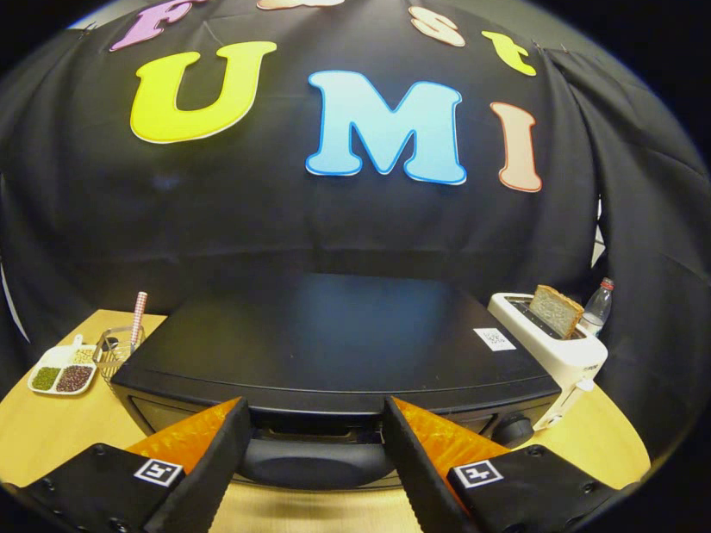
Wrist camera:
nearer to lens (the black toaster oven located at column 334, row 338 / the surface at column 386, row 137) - the black toaster oven located at column 334, row 338
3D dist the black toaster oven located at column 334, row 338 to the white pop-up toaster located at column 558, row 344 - 0.283 metres
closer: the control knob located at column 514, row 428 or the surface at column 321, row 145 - the control knob located at column 514, row 428
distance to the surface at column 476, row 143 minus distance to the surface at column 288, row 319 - 0.335 metres
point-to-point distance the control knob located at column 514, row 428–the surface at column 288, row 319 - 0.214 metres
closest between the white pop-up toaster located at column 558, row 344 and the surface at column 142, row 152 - the white pop-up toaster located at column 558, row 344
